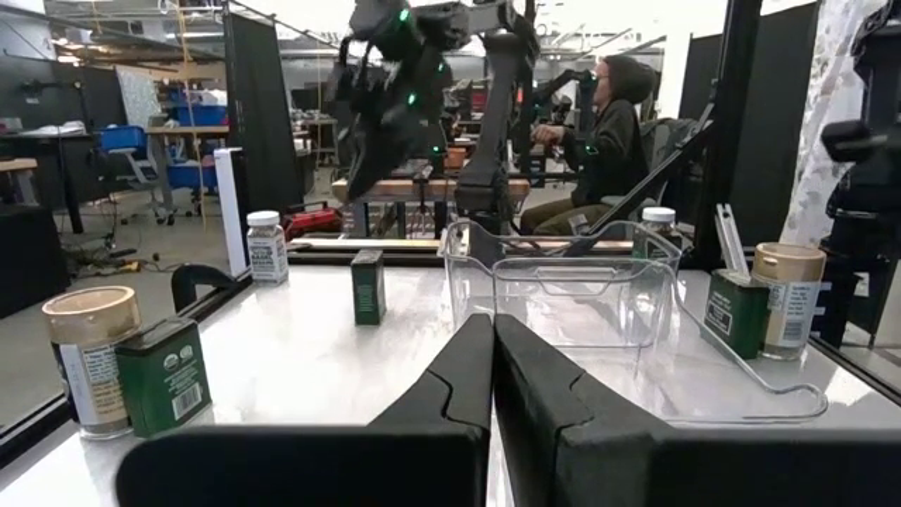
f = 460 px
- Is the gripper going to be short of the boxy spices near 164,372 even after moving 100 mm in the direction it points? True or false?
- true
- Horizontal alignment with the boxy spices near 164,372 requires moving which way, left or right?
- left
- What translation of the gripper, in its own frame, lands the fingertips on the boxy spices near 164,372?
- 243 mm to the left, 155 mm down, 212 mm forward
